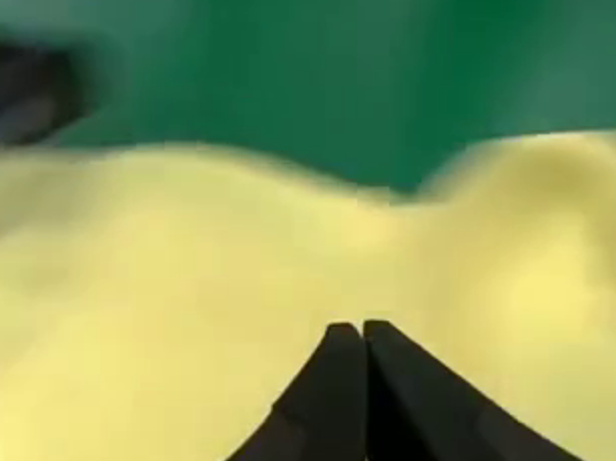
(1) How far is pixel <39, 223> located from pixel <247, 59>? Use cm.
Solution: The 3D distance between pixel <39, 223> and pixel <247, 59> comes to 10.9 cm.
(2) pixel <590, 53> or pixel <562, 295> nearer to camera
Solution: Depth-wise, of pixel <590, 53> and pixel <562, 295>, the nearer is pixel <562, 295>.
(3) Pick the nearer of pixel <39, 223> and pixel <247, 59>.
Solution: Between pixel <39, 223> and pixel <247, 59>, the one closer to the camera is pixel <39, 223>.
